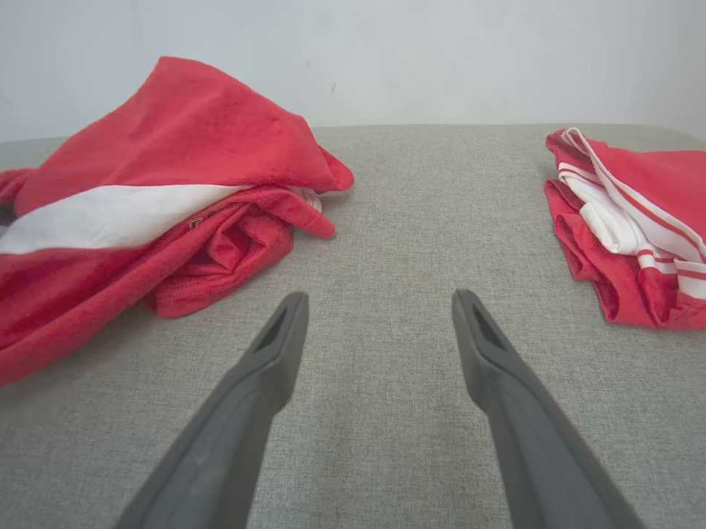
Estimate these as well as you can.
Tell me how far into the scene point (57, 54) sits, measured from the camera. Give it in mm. It's roughly 594 mm from the lens.
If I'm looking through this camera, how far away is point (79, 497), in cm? Maybe 17 cm.
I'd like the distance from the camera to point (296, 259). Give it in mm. I'd estimate 247 mm.
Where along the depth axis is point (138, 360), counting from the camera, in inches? Roughly 8 in.
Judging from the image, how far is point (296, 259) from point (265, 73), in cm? 44 cm or so.
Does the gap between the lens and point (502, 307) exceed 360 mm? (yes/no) no
